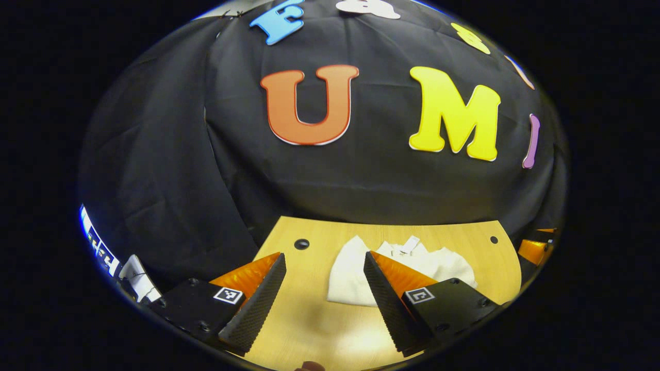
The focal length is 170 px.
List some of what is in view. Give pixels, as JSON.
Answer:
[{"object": "white garment", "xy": [350, 275]}, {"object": "wooden table", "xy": [309, 308]}]

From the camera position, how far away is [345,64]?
394mm
